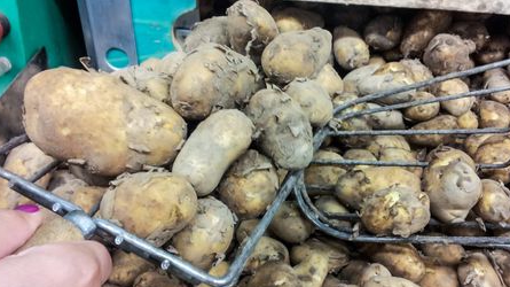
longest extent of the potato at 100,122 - 122mm.
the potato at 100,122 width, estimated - 72mm.
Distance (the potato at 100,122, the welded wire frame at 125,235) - 112mm.
